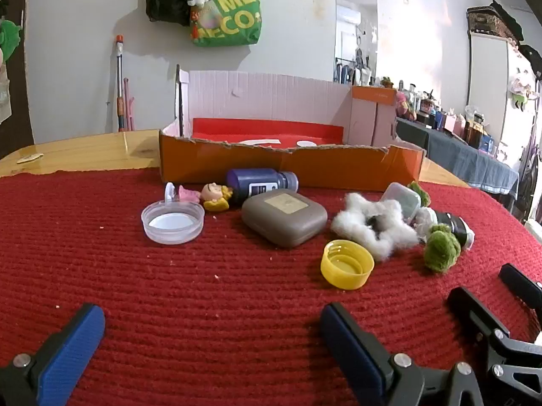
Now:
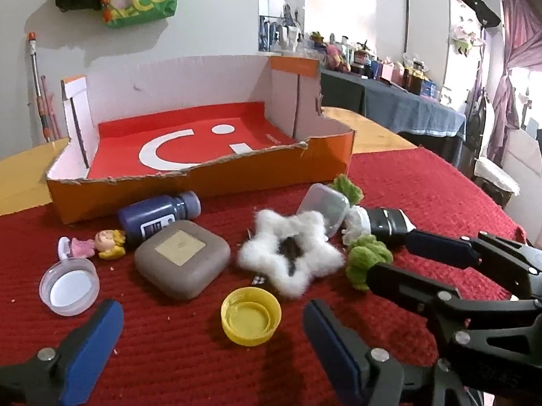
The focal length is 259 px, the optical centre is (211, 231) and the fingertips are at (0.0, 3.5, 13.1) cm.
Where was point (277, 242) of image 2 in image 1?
[364, 219]
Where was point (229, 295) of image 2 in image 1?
[328, 244]
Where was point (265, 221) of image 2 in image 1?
[355, 200]
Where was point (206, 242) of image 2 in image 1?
[308, 204]
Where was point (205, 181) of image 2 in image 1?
[303, 166]
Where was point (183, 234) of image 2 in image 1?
[288, 196]
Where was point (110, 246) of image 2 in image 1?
[217, 196]
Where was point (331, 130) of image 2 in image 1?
[405, 146]
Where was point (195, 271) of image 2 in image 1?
[300, 222]
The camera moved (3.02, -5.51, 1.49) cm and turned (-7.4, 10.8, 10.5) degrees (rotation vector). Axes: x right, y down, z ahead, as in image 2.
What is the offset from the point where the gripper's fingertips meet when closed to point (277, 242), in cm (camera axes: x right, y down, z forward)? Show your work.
Match in image 1: (364, 219)
Lens distortion: too large to triangulate
Depth ≈ 16.2 cm
Right of the camera = (x − centre x) × depth / focal length = (277 − 211) × 16.2 / 259 = 4.1 cm
Down from the camera = (y − centre y) × depth / focal length = (242 − 231) × 16.2 / 259 = 0.7 cm
Offset = (right, down, depth) − fingertips = (4.1, 0.7, 16.2) − (0.0, 3.5, 13.1) = (4.1, -2.8, 3.1) cm
Between the fingers? no
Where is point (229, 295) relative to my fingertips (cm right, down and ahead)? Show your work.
Match in image 1: (328, 244)
Lens distortion: small
Corrected for the turn = (328, 244) rotated by (7.4, -10.8, -10.5) degrees = (271, 195)
Disparity in y = 195 − 295 = -100 px
Pixels from centre = 195 − 231 = -36 px
Depth = (focal length × move down − pixels from centre × move ahead) / disparity = (259 × (-5.51) − (-36) × 1.49) / (-100) = (-1427.09 − (-53.64)) / (-100) = -1373.45 / (-100) = 13.7 cm
Right of the camera = (x − centre x) × depth / focal length = (229 − 211) × 13.7 / 259 = 1.0 cm
Down from the camera = (y − centre y) × depth / focal length = (295 − 231) × 13.7 / 259 = 3.4 cm
Offset = (right, down, depth) − fingertips = (1.0, 3.4, 13.7) − (0.0, 3.5, 13.1) = (1.0, -0.1, 0.6) cm
Between the fingers? maybe
